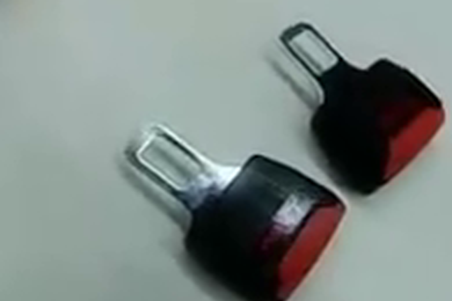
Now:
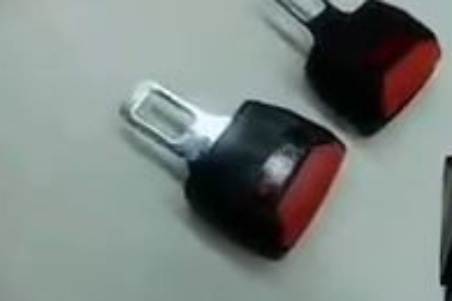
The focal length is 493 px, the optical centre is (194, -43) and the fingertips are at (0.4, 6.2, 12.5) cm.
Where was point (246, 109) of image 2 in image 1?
[253, 163]
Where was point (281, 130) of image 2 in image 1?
[286, 188]
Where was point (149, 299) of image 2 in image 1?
out of view
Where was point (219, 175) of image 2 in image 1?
[222, 225]
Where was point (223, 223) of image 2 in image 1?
[221, 272]
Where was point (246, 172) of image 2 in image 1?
[250, 225]
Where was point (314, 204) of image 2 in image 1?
[310, 261]
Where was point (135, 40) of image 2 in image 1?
[144, 72]
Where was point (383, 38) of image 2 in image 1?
[393, 103]
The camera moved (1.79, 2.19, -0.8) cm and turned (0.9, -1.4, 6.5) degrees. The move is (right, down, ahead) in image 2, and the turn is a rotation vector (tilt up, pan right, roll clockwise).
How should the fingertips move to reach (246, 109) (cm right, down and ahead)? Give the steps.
In image 1: (253, 163)
Lens distortion: too large to triangulate
Estimated depth ≈ 19.2 cm
Right of the camera ≈ 2.1 cm
Down from the camera ≈ 6.2 cm
Offset = (right, down, depth) − fingertips = (2.1, 6.2, 19.2) − (0.4, 6.2, 12.5) = (1.7, 0.0, 6.7) cm
Between the fingers? no
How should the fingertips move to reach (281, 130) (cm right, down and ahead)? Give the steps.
In image 1: (286, 188)
Lens distortion: too large to triangulate
Estimated depth ≈ 18.0 cm
Right of the camera ≈ 3.4 cm
Down from the camera ≈ 6.7 cm
Offset = (right, down, depth) − fingertips = (3.4, 6.7, 18.0) − (0.4, 6.2, 12.5) = (3.0, 0.5, 5.5) cm
Between the fingers? no
